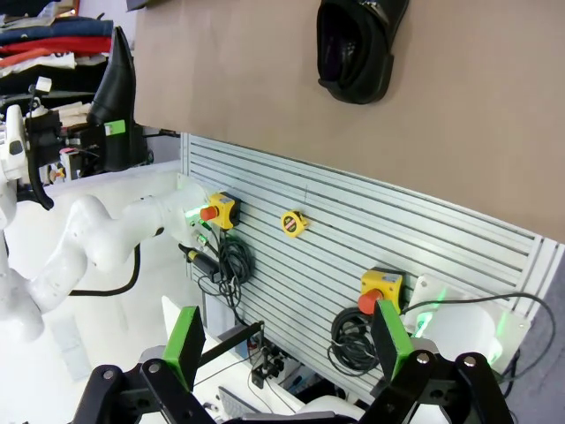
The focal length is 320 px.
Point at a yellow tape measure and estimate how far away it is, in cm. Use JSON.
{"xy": [293, 223], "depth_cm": 73.7}
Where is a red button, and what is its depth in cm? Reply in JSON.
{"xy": [208, 212], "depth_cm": 83.0}
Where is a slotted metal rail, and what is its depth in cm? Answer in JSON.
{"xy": [367, 223], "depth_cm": 62.7}
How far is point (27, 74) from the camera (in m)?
1.14
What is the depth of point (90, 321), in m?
1.88
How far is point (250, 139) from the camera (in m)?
0.59
